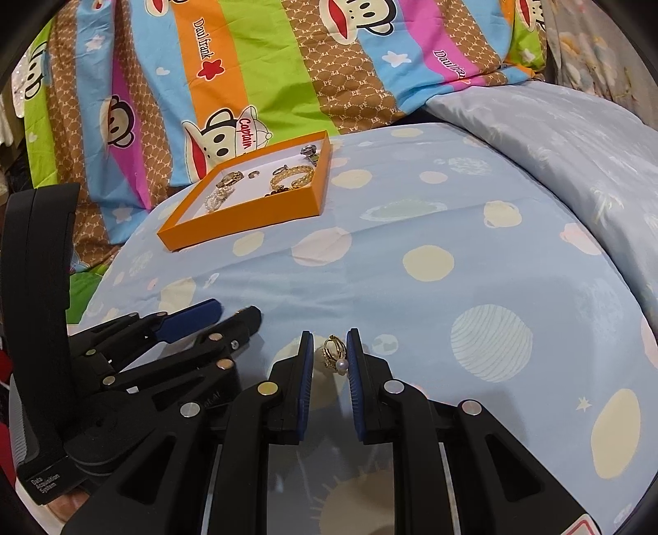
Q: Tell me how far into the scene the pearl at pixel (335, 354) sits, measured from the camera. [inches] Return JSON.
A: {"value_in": 4.9}
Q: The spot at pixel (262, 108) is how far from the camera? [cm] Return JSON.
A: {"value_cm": 45.5}
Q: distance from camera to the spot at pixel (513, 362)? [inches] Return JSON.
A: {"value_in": 4.0}
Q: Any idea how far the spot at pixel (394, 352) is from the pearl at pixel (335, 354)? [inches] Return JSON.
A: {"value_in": 1.3}
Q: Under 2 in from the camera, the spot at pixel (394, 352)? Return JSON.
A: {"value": false}
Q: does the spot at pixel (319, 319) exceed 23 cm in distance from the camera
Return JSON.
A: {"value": false}
